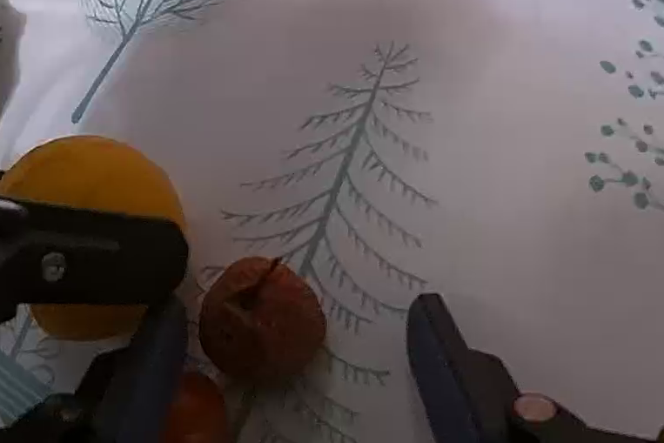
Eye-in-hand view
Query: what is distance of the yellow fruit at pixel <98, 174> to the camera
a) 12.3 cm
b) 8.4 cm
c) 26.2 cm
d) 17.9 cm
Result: a) 12.3 cm
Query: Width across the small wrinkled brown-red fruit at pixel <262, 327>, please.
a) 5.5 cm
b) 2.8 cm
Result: b) 2.8 cm
